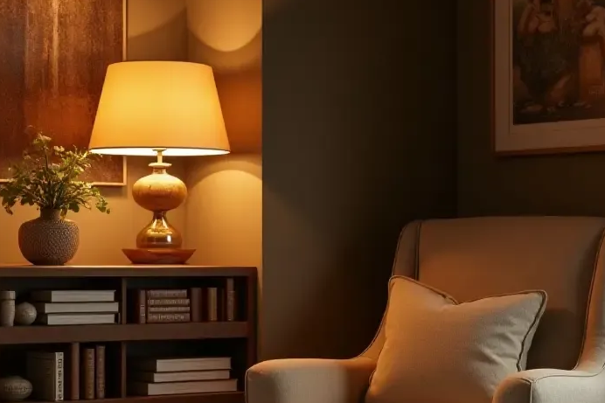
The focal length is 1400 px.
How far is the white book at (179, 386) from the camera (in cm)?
416.2
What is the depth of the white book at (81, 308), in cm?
397.9
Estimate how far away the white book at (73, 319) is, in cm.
397.1
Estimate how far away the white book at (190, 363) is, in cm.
418.0
